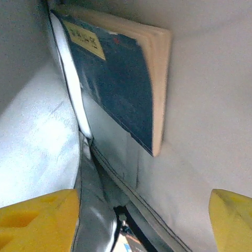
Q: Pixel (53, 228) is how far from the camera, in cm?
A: 7.2
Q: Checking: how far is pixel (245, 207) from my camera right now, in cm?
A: 6.9
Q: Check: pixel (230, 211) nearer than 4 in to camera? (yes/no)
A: Yes
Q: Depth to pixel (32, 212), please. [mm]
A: 74
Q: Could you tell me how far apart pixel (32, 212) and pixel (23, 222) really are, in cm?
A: 0.7
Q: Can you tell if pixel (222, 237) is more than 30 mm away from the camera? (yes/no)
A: Yes
